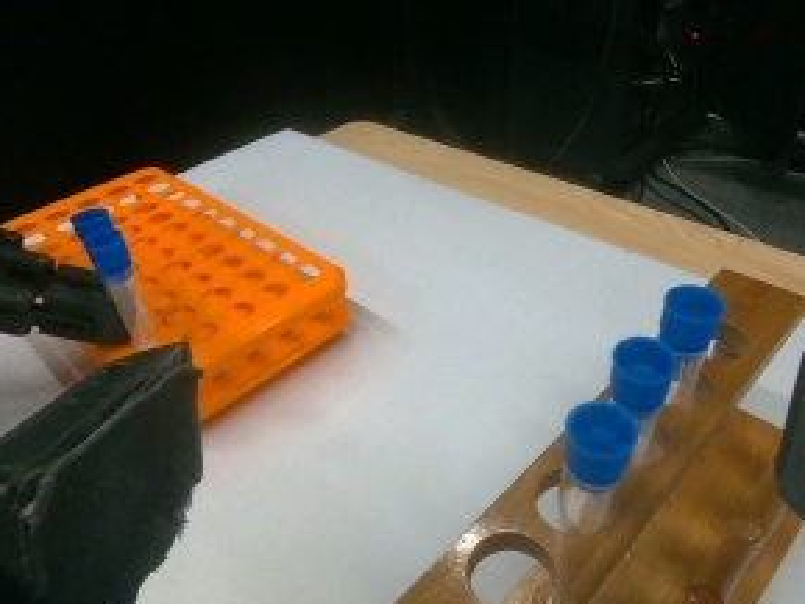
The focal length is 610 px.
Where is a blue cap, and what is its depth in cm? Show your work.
Position in the image: (600, 424)
Edges: (601, 402), (601, 485)
Span in the image = 485 - 402 = 83 px
True span ≈ 1.9 cm
Depth = focal length × true span / span in the image = 610 × 1.9 / 83 = 14.0 cm
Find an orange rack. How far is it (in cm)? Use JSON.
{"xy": [243, 293], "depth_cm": 33.0}
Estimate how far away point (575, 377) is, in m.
0.329
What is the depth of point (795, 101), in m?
1.413
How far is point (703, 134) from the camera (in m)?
2.016
